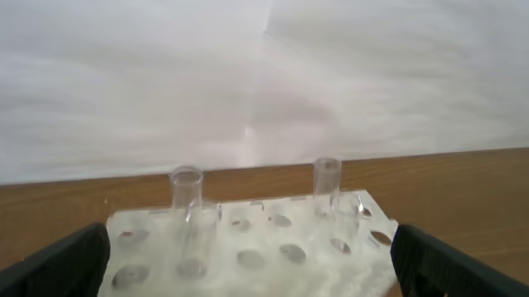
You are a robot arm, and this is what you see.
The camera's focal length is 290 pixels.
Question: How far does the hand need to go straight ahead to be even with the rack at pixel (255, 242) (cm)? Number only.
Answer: 5.6

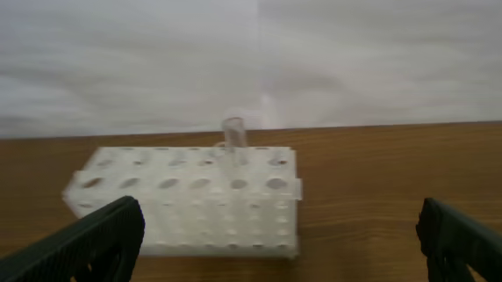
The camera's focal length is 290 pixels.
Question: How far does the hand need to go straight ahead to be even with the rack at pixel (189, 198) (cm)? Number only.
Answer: 10.4

